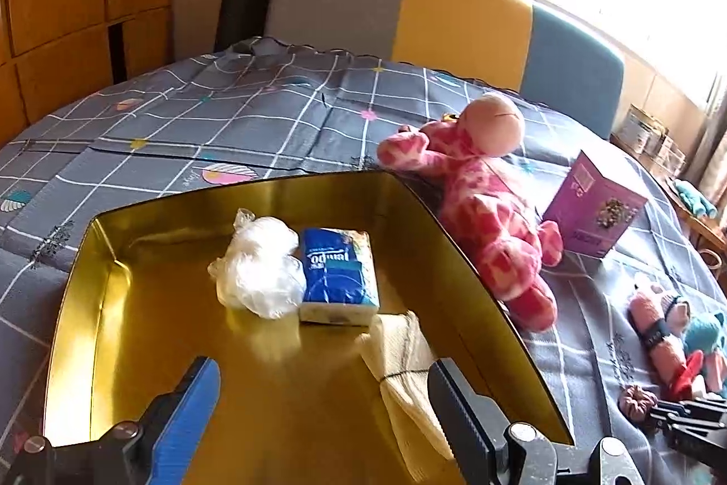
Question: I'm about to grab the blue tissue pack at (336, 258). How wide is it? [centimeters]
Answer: 4.9 cm

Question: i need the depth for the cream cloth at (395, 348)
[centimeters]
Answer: 20.1 cm

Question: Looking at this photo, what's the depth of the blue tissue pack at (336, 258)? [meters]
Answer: 0.246 m

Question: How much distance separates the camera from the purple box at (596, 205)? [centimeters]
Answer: 29.6 cm

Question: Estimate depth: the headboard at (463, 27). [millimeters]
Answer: 701 mm

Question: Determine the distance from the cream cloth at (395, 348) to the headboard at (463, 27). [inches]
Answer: 36.6 in

